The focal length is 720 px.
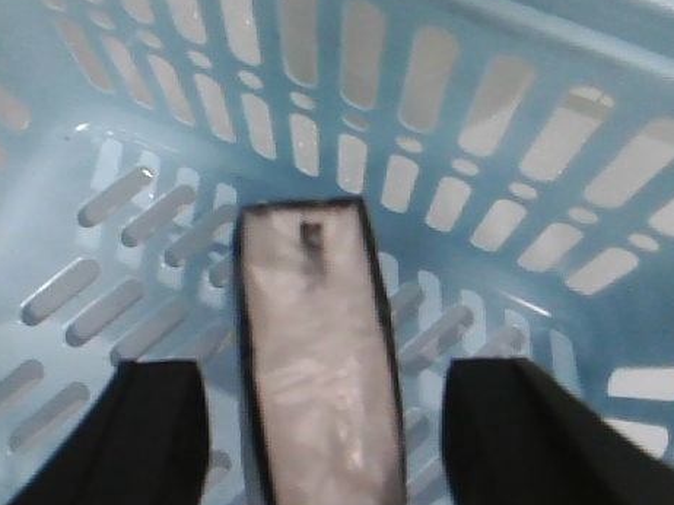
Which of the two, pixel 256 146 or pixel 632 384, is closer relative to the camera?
pixel 632 384

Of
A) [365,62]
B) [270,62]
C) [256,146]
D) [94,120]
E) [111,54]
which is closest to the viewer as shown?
[365,62]

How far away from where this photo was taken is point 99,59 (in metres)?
0.275

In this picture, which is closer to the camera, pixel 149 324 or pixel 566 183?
pixel 566 183

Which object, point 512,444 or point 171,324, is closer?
point 512,444

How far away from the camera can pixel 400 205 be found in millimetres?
282

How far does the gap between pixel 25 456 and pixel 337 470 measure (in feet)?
0.751

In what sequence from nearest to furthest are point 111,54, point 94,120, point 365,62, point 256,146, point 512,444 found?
point 512,444, point 365,62, point 111,54, point 256,146, point 94,120

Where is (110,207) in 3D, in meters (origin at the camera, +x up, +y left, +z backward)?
(0.020, 0.100, -0.313)

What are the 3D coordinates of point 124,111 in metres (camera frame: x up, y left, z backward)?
(0.062, 0.094, -0.313)

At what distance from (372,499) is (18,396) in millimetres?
236

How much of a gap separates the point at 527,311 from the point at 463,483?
20.6 cm

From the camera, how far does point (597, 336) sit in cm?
28.9

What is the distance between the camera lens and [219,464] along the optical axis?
288 millimetres

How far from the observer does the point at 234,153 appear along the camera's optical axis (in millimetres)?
307

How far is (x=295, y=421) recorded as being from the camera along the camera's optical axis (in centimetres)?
10.3

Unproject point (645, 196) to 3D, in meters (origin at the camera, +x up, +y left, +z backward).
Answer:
(0.015, -0.083, -0.199)

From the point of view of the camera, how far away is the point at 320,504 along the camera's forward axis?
0.329 ft

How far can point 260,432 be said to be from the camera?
10.3 cm

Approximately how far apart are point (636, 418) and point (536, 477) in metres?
0.174

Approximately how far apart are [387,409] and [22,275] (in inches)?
9.68

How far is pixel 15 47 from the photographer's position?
26.3cm

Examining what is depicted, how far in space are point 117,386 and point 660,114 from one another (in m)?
0.130
